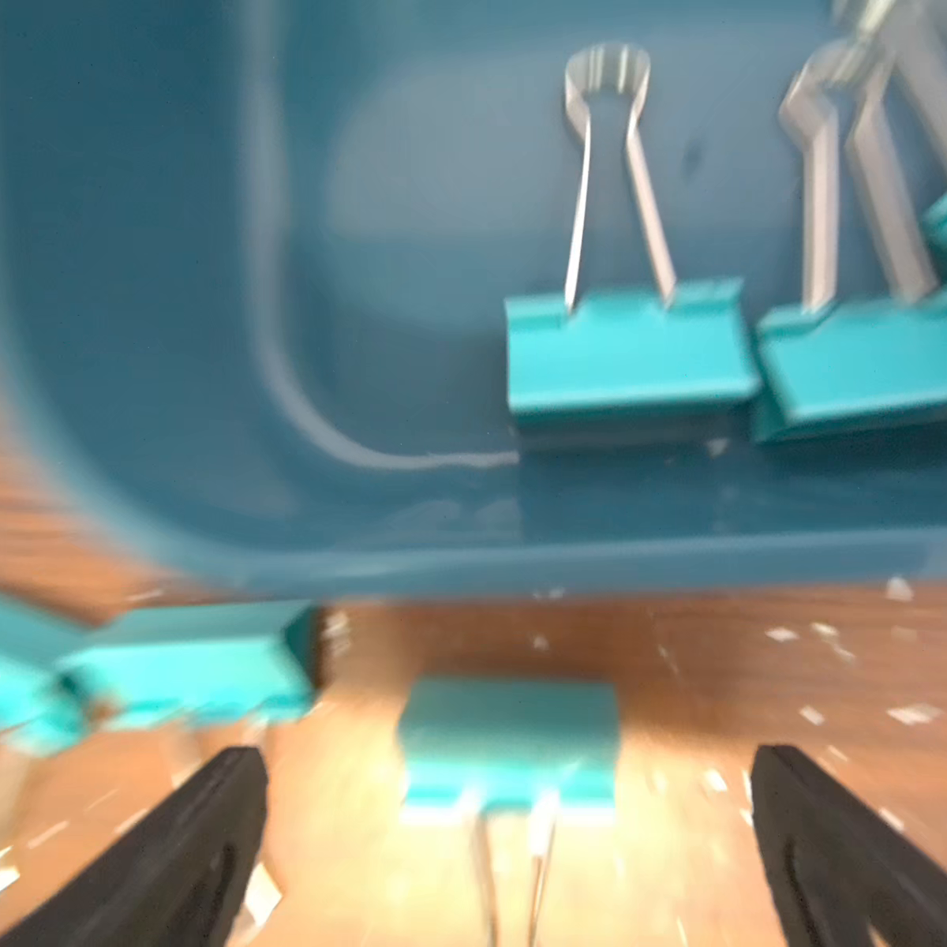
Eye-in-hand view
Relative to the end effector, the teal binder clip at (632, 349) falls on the right.
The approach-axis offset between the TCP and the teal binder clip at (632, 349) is 5.8 cm.
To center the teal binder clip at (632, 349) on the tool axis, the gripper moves 3.4 cm right and 5.7 cm up.
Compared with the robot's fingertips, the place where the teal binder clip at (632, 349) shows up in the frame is higher.
